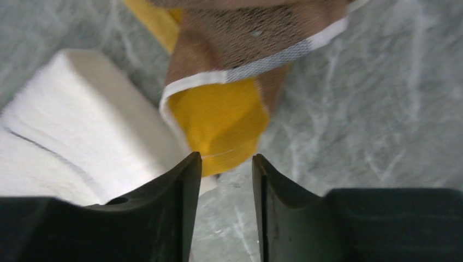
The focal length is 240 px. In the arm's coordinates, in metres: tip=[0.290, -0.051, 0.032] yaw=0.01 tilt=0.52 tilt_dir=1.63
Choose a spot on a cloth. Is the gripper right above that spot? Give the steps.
Cloth: at (235, 40)
Going straight down, the gripper lands at: (227, 153)
Error right in the image ≈ 0.007 m
Error up in the image ≈ 0.071 m
Image right, in the arm's axes = (cos(yaw), sin(yaw)) = (cos(0.01), sin(0.01)) = (1.000, 0.010)
Image up, in the arm's axes = (-sin(yaw), cos(yaw)) = (-0.010, 1.000)
Move = error right * image right + error up * image up = 0.007 * (1.000, 0.010) + 0.071 * (-0.010, 1.000) = (0.006, 0.071) m
Target = tip + move = (0.290, -0.051) + (0.006, 0.071) = (0.296, 0.020) m
Distance to move = sqrt(0.006^2 + 0.071^2) = 0.071 m
Lined up (within 0.02 m)? 0.071 >= 0.02, so no
